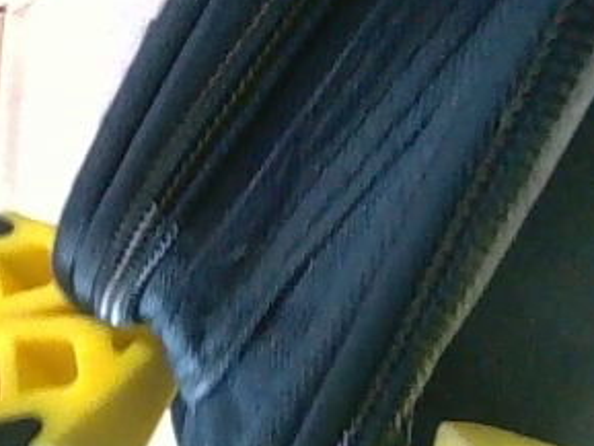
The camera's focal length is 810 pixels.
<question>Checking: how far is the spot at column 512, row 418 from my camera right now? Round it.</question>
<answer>5 inches</answer>
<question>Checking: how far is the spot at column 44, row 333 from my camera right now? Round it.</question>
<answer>6 inches</answer>
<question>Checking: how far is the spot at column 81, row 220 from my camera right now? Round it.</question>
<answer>3 inches</answer>
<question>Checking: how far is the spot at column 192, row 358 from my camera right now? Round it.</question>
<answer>4 inches</answer>
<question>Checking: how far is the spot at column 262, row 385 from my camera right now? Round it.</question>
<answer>3 inches</answer>
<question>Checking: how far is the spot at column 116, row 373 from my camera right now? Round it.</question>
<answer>6 inches</answer>
